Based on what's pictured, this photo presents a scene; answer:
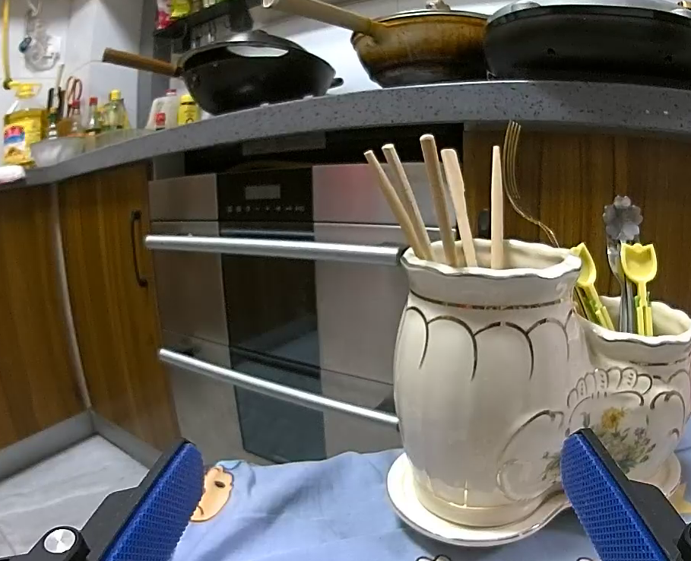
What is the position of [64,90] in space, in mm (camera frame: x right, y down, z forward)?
(-996, -677, 1341)

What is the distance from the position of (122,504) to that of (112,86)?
1718mm

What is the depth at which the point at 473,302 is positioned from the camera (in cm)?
18.4

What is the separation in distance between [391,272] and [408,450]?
0.366 m

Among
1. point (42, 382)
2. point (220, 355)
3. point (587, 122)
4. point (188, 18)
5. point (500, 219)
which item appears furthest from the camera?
point (188, 18)

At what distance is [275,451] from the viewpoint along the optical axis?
771 mm

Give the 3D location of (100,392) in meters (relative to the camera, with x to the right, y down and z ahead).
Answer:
(-0.668, 0.289, 1.120)

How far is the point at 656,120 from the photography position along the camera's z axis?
0.354 metres

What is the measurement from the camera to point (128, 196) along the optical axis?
857 millimetres

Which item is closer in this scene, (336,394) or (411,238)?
(411,238)

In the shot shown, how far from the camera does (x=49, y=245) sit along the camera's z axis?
106.4cm

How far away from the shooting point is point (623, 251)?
25.0 centimetres

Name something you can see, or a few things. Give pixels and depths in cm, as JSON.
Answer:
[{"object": "double utensil holder", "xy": [505, 388], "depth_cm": 18.0}]

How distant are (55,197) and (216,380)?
0.713m

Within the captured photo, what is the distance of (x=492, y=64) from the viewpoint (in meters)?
0.474

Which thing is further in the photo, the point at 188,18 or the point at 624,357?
the point at 188,18

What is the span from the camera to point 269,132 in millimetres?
603

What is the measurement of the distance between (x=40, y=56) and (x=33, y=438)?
4.378 feet
